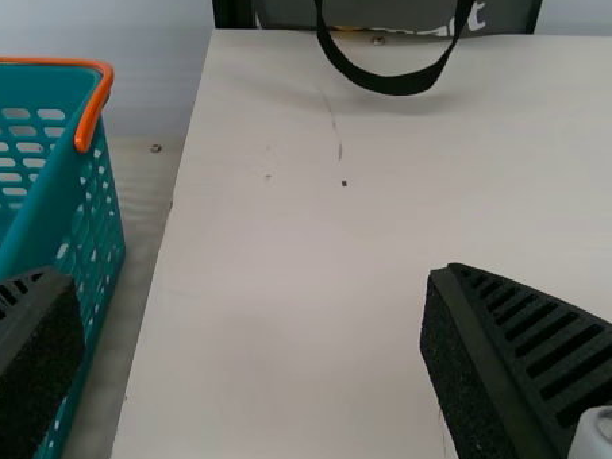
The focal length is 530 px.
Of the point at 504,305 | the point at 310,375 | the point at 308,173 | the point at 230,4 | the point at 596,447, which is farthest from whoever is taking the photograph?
the point at 230,4

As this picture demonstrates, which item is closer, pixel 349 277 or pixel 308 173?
pixel 349 277

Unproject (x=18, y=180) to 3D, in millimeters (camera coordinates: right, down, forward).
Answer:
(-286, -49, 512)

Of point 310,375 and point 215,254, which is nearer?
point 310,375

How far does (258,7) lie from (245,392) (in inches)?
15.02

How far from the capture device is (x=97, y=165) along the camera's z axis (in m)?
0.406

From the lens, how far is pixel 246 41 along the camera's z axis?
529 millimetres

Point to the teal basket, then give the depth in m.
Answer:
(58, 222), 0.337 m

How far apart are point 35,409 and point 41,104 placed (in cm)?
42.4

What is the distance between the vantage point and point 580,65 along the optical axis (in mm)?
511

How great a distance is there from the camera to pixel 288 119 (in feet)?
1.479

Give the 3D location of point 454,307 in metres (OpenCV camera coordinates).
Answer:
(0.029, 0.015, 0.104)

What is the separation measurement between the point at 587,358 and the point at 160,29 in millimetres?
744

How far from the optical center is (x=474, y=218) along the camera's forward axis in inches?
15.02

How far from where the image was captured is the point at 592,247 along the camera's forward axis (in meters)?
0.366

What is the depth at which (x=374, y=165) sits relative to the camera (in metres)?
0.415

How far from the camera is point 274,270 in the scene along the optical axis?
348 millimetres

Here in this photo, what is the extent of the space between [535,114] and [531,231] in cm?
13.9
